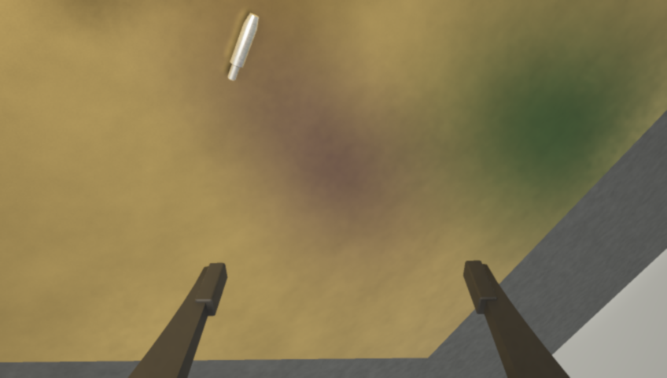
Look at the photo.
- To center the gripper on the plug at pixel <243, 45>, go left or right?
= left
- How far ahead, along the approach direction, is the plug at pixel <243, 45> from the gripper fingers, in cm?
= 15.1
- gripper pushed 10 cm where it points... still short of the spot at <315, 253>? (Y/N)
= Y
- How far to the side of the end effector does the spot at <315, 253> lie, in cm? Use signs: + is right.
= -2.6
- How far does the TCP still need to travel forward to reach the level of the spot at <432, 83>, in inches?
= 9.9
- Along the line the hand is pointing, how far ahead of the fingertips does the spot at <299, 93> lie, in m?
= 0.187
